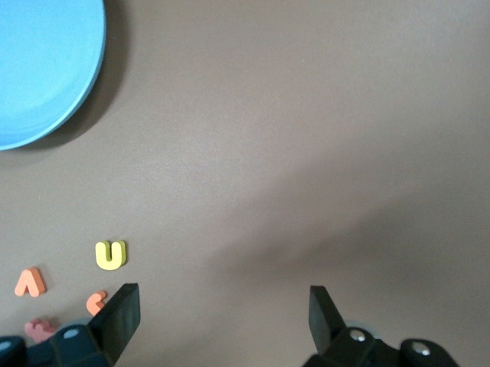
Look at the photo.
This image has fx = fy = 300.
In the gripper's camera frame: up or down to point at the blue plate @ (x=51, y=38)? up
How far forward is the blue plate, measured from the fingertips along where the gripper points (centimetres)? 11.8
How far apart sideways are the gripper tips and the blue plate, and in what direction (centimetres)? Count right as positive. -16.0
